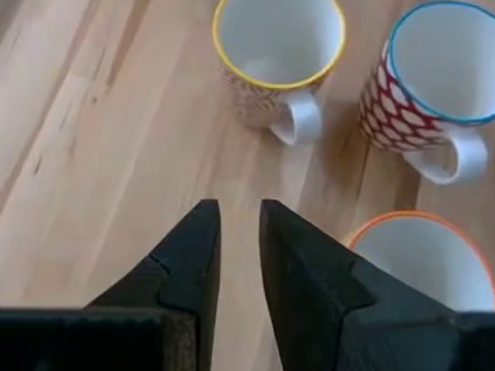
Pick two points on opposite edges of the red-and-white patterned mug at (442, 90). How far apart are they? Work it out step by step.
Real size ~ 11.4 cm
Edges: (407, 160), (485, 9)
Size in the image = sqrt((485 - 407)**2 + (160 - 9)**2) = 170 px
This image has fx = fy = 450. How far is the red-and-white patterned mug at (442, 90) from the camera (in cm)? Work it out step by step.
Depth = focal length * real size / size in the image = 450 * 11.4 / 170 = 30.2 cm
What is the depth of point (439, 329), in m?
0.042
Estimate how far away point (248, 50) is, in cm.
33.8
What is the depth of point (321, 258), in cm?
7.5
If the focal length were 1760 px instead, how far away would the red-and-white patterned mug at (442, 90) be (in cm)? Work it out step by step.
Depth = focal length * real size / size in the image = 1760 * 11.4 / 170 = 118.0 cm
